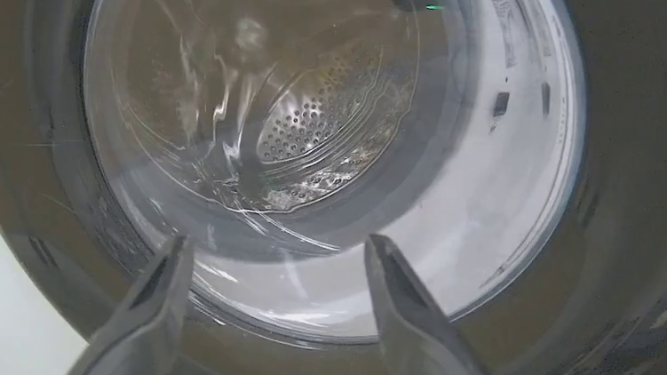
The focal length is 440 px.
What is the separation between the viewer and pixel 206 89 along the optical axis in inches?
14.56

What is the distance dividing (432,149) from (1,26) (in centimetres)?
35.7

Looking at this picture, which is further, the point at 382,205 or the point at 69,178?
the point at 382,205

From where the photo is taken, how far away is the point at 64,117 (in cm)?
30.9

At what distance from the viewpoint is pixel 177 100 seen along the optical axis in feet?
1.189

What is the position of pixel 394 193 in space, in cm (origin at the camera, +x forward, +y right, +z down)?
(44.3, 5.9, 0.7)

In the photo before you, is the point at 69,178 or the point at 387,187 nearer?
the point at 69,178

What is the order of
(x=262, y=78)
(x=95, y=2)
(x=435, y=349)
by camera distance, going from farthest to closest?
(x=262, y=78), (x=95, y=2), (x=435, y=349)

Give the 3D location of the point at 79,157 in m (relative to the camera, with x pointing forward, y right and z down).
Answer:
(0.326, -0.202, -0.024)

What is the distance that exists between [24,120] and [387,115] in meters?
0.300

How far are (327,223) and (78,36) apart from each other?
27.0 centimetres

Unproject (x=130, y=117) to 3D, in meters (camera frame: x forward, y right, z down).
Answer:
(0.348, -0.169, -0.058)

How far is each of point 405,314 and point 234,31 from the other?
33.2cm

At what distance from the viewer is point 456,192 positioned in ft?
1.444

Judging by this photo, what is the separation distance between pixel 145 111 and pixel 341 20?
0.591 feet

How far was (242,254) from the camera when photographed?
422 millimetres

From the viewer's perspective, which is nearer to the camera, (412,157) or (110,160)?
(110,160)

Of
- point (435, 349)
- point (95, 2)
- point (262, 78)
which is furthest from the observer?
point (262, 78)

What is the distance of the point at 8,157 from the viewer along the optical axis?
291 millimetres

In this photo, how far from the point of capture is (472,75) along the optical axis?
0.400 metres

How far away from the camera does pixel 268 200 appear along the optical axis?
428 mm

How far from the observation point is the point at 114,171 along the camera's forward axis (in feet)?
1.154

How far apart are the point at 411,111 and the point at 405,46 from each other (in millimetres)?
59
